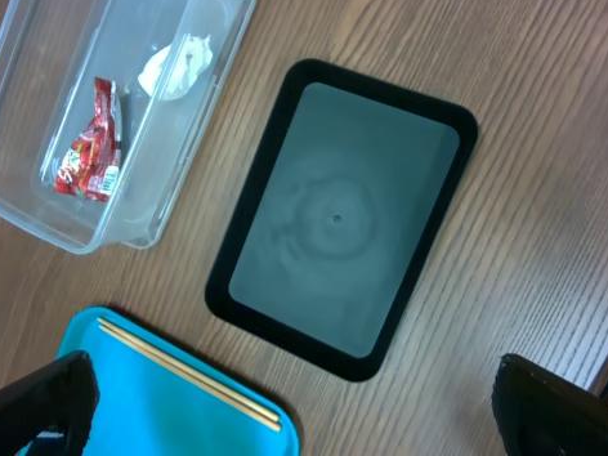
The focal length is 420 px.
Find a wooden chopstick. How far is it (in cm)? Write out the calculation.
Location: (223, 392)
Endpoints: (100, 323), (279, 424)
Size in the image = sqrt((279 - 100)^2 + (424 - 323)^2) = 206 px
Physical size ≈ 23.9 cm
Distance = focal length * physical size / size in the image = 420 * 23.9 / 206 = 48.7 cm
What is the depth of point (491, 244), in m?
0.40
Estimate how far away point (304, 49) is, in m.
0.44
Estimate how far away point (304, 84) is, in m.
0.43
